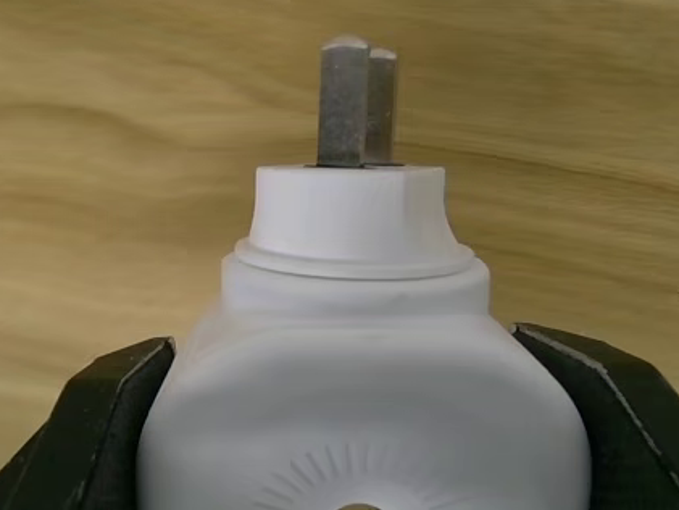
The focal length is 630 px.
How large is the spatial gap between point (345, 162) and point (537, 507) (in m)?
0.049

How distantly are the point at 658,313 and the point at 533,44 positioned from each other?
0.066m

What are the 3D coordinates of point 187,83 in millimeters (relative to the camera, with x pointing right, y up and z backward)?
(-34, 38, -140)

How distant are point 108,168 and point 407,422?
0.331 ft

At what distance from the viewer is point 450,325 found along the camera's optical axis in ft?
0.254

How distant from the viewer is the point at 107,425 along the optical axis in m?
0.069

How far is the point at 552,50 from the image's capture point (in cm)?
13.7

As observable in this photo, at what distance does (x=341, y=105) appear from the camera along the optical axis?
8.5cm

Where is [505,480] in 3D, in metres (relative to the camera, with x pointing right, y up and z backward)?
(0.020, -0.027, -0.075)

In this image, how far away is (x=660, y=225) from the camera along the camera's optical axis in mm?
143

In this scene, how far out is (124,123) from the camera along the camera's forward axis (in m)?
0.141

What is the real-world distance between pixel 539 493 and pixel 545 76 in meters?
0.093

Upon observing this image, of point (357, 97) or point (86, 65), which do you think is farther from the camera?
point (86, 65)

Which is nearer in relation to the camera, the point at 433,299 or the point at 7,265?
the point at 433,299

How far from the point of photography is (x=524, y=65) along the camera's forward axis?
13.8cm

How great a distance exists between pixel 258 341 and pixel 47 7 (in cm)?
10.6

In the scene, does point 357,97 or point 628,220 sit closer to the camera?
point 357,97

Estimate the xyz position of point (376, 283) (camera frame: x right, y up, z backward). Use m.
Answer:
(0.004, -0.003, -0.076)

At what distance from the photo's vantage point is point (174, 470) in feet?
0.237

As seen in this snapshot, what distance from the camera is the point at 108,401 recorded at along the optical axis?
73 mm
